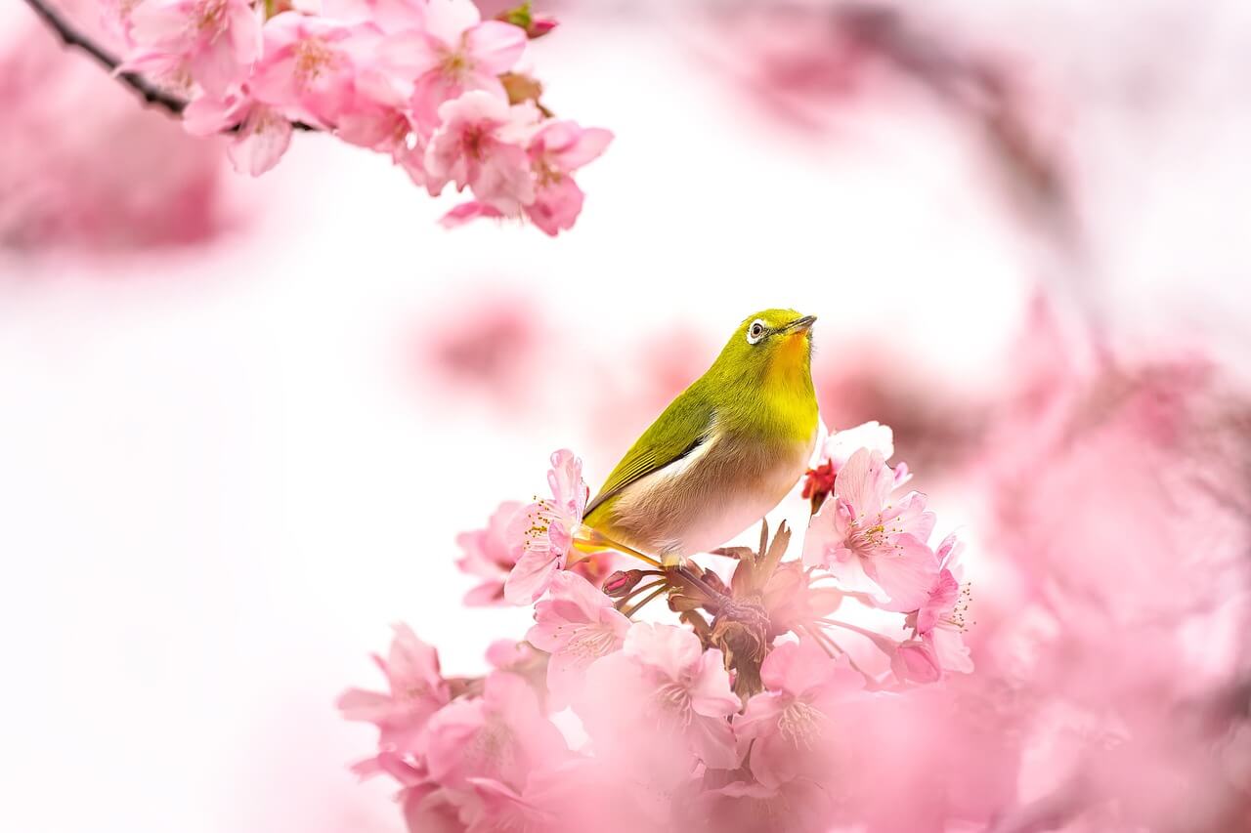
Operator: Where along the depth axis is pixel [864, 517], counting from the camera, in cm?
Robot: Roughly 39.8cm.
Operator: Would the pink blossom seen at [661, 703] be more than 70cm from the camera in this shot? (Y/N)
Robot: N.
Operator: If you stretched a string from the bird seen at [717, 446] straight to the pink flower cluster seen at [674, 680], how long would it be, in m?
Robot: Roughly 0.074m.
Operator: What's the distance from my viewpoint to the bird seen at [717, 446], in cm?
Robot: Roughly 42.8cm.
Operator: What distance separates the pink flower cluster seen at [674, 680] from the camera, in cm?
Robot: Roughly 38.1cm.
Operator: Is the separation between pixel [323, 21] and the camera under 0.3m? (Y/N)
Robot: N.
